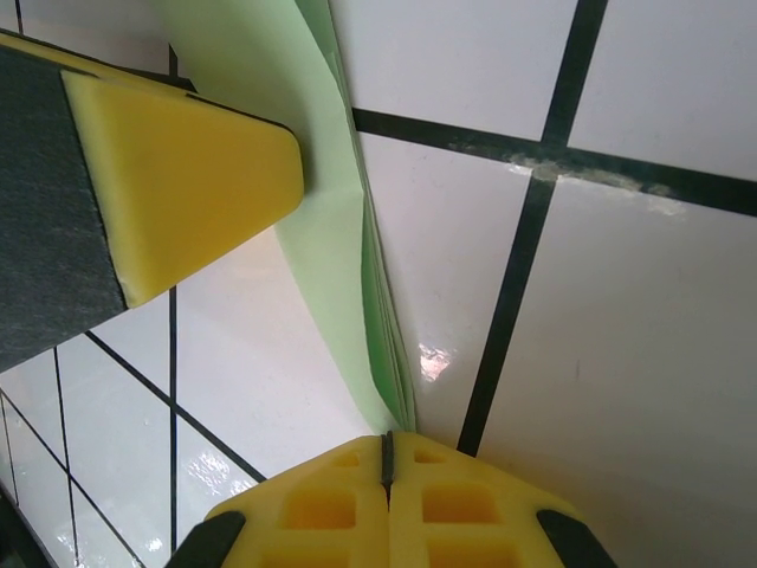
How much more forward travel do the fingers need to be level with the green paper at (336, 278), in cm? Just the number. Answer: 2.1
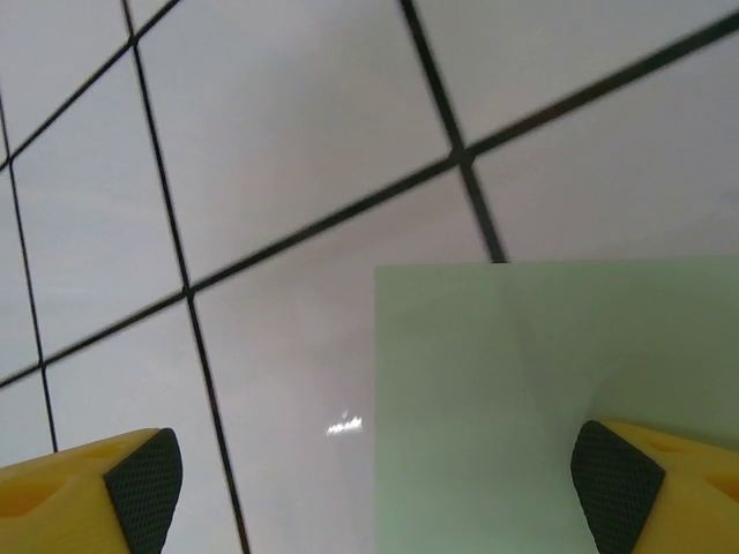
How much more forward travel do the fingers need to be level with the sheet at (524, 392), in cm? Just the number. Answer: 1.0
